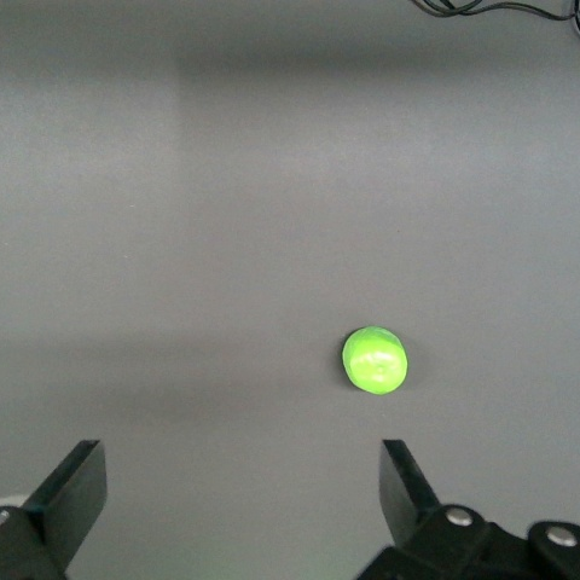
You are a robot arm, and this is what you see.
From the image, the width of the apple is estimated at 76 millimetres.
